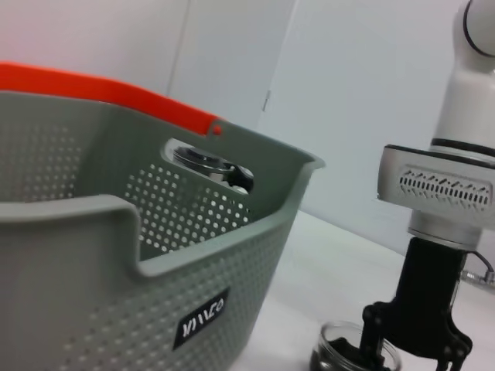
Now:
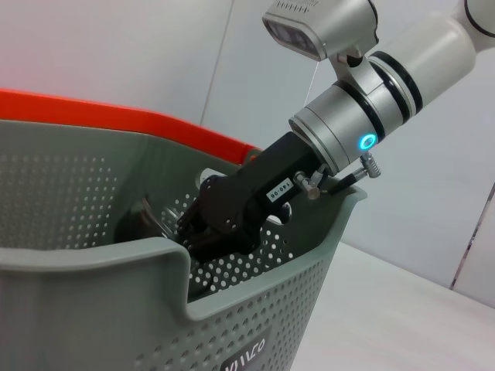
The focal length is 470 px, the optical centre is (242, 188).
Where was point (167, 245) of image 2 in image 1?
[116, 202]
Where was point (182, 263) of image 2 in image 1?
[132, 221]
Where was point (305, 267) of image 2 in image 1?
[262, 231]
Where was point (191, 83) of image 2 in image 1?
[156, 52]
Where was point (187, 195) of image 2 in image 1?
[152, 166]
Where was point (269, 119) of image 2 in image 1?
[238, 91]
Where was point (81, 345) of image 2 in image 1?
[33, 297]
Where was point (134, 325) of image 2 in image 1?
[87, 280]
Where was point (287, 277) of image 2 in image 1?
[242, 240]
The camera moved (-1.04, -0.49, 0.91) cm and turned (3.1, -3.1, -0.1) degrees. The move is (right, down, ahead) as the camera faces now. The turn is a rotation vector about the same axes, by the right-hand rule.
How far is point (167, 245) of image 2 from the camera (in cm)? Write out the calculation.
Same point in image 1: (116, 202)
Lens distortion: small
With the camera's turn undone = (116, 202) rotated by (-3.1, 3.1, 0.1) degrees = (143, 227)
Shift in x = 143 - 167 = -24 px
Pixels from centre = 143 - 242 = -99 px
Depth = (focal length * move right - pixels from centre * move ahead) / shift = (470 * (-1.04) - (-99) * 0.91) / (-24) = (-488.8 - (-90.09)) / (-24) = -398.71 / (-24) = 16.6 cm
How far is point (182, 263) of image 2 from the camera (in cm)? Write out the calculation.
Same point in image 1: (132, 221)
Lens distortion: small
With the camera's turn undone = (132, 221) rotated by (-3.1, 3.1, 0.1) degrees = (158, 246)
Shift in x = 158 - 182 = -24 px
Pixels from centre = 158 - 242 = -84 px
Depth = (focal length * move right - pixels from centre * move ahead) / shift = (470 * (-1.04) - (-84) * 0.91) / (-24) = (-488.8 - (-76.44)) / (-24) = -412.36 / (-24) = 17.2 cm
